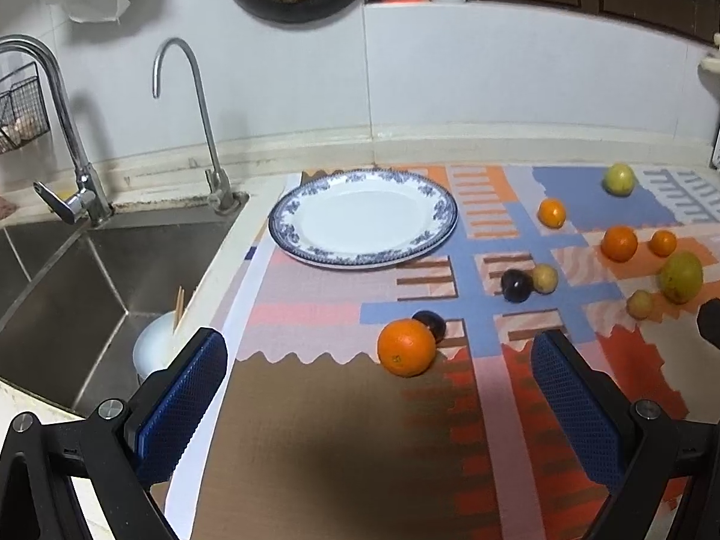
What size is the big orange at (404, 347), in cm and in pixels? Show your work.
Physical span ~ 3.9 cm
Edges: (377, 347), (435, 347)
Apparent span = 435 - 377 = 58 px
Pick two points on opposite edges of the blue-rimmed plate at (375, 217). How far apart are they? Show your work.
Physical span ~ 21.4 cm
Edges: (268, 224), (457, 215)
Apparent span = sqrt((457 - 268)**2 + (224 - 215)**2) = 189 px
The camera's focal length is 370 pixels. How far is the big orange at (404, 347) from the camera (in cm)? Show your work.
Distance = focal length * physical span / apparent span = 370 * 3.9 / 58 = 24.9 cm
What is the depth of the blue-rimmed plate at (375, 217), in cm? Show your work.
Distance = focal length * physical span / apparent span = 370 * 21.4 / 189 = 41.9 cm
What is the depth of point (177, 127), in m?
0.541
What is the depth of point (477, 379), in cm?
24.2
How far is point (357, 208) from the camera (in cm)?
45.0
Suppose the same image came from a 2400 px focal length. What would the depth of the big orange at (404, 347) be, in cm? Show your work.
Distance = focal length * physical span / apparent span = 2400 * 3.9 / 58 = 161.4 cm
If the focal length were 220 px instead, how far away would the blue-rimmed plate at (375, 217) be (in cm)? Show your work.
Distance = focal length * physical span / apparent span = 220 * 21.4 / 189 = 24.9 cm
